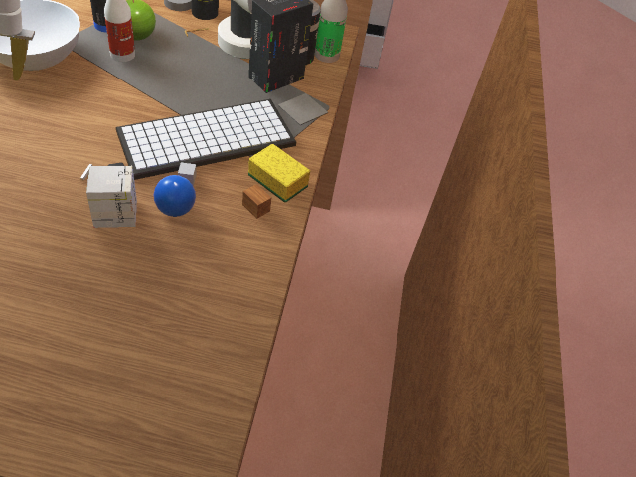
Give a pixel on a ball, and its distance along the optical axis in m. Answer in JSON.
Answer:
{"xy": [174, 196], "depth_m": 0.999}

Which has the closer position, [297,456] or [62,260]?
[62,260]

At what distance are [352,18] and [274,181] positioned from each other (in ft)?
2.68

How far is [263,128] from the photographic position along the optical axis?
1190mm

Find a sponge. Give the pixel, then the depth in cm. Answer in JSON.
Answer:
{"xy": [278, 173], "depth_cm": 108.4}

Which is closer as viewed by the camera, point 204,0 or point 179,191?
point 179,191

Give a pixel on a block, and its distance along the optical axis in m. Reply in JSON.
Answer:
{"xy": [256, 201], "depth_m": 1.047}

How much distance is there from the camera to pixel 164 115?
120.5 centimetres

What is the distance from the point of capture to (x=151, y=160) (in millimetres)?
1097

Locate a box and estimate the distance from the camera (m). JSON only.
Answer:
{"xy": [279, 42], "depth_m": 1.207}

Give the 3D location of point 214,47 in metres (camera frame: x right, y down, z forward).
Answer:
(-0.221, -0.407, 1.362)

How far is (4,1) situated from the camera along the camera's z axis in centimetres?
91.1

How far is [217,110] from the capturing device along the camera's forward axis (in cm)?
120.2

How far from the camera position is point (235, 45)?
1322mm

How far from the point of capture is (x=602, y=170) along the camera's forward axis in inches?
102.12

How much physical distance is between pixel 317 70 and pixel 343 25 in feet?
0.34

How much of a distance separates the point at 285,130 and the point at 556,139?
1.83 metres

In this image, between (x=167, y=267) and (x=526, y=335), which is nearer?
(x=526, y=335)

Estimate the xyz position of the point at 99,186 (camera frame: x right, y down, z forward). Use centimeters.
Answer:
(-33.0, -7.9, 96.2)

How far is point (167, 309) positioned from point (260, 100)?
49.5cm

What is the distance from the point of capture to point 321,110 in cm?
126.2
